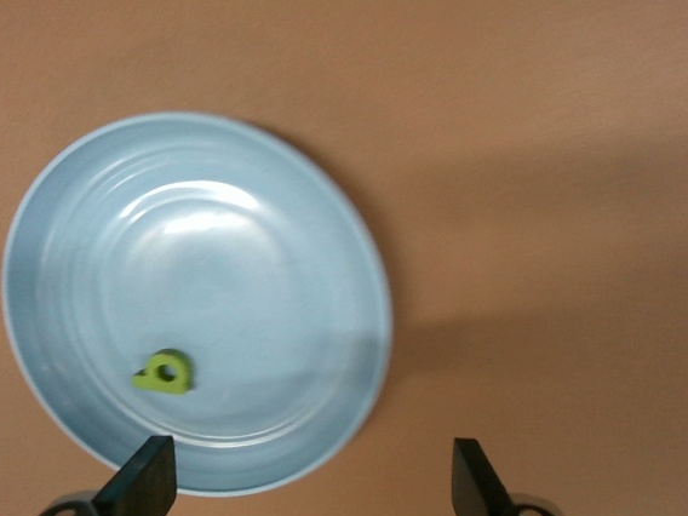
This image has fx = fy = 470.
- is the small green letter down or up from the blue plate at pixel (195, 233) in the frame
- down
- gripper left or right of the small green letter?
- right
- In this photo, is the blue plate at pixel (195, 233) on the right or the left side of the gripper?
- left
